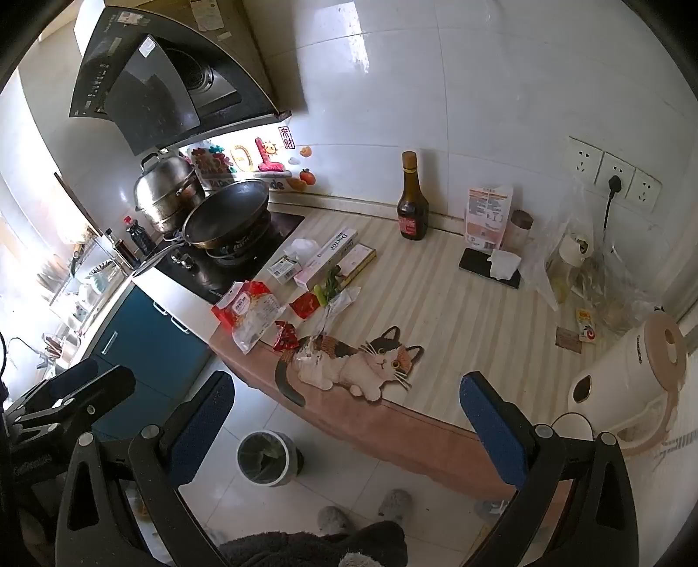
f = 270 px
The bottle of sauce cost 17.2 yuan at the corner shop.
Quick one: depth of the flat cat-shaped mat at x=349, y=362?
51.2 cm
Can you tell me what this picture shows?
It shows a kitchen with pots on a stove under a range hood, a striped counter scattered with food packets and a dark bottle, a small bin on the floor, and two dark gripper arms in the foreground.
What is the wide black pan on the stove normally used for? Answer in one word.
Cooking
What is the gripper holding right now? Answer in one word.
Nothing
Checking: how far is the small lined bin at x=266, y=456 from my camera right now?
97.0 cm
how far is it the point at x=301, y=247 to the small red wrapper at x=286, y=338
27.7 cm
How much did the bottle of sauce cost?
The bottle of sauce cost 17.2 yuan.
Where along the depth axis is the counter at x=436, y=279, counting from the camera?
58.6 cm
